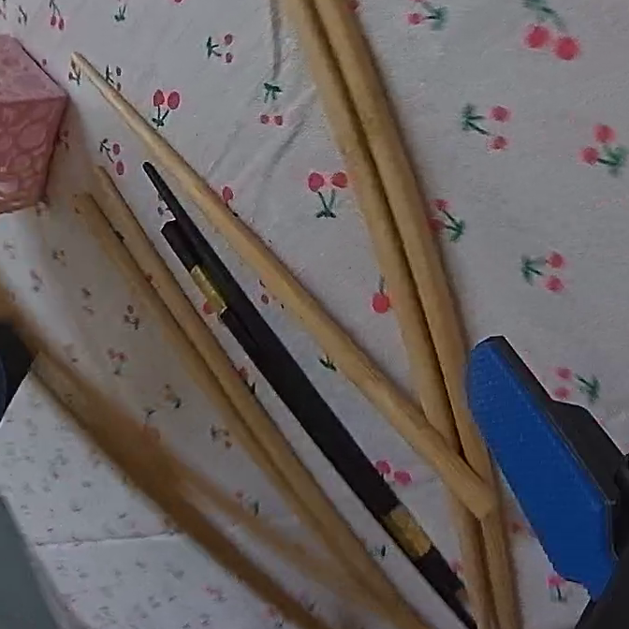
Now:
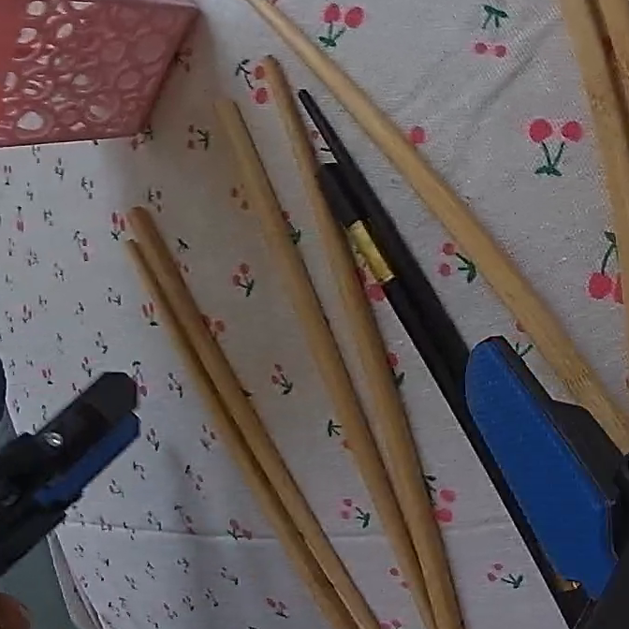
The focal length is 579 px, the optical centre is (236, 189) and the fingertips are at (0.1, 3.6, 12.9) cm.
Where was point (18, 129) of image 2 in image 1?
out of view
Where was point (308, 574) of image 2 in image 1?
[226, 558]
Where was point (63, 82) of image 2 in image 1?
out of view
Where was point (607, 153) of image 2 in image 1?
[360, 195]
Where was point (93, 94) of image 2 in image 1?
out of view
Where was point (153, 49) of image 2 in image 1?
[35, 136]
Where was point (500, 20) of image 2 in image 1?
[276, 94]
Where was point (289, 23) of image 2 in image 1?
[130, 108]
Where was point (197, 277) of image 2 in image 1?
[100, 318]
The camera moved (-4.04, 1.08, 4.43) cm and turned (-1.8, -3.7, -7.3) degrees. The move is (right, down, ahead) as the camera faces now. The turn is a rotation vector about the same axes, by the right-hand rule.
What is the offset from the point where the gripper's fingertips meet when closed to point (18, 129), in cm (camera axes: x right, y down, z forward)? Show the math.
In image 1: out of view, so can't triangulate
Depth ≈ 21.1 cm
Right of the camera ≈ -8.4 cm
Down from the camera ≈ -2.3 cm
Offset = (right, down, depth) - fingertips = (-8.4, -2.3, 21.1) - (0.1, 3.6, 12.9) = (-8.5, -5.9, 8.2) cm
Would closing now pinch that exact spot? no
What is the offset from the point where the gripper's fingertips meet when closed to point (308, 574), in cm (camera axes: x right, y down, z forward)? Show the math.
In image 1: (226, 558)
Lens distortion: too large to triangulate
Depth ≈ 19.5 cm
Right of the camera ≈ 2.9 cm
Down from the camera ≈ 15.6 cm
Offset = (right, down, depth) - fingertips = (2.9, 15.6, 19.5) - (0.1, 3.6, 12.9) = (2.8, 12.0, 6.6) cm
Would closing now pinch that exact spot? no
